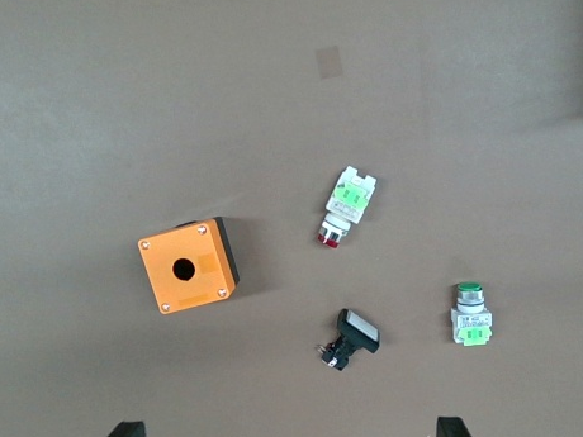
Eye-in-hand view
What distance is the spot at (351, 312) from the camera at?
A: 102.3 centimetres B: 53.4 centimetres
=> B
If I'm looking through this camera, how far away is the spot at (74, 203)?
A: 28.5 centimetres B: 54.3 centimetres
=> B
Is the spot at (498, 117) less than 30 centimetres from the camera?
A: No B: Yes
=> A
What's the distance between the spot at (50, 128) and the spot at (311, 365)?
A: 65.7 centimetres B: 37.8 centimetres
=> B
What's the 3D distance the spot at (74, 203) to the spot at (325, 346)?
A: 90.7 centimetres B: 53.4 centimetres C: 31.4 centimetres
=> C
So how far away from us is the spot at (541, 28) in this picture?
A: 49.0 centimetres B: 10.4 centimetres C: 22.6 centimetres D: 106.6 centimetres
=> A
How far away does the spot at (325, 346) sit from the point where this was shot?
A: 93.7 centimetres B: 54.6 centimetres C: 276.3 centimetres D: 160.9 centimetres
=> B
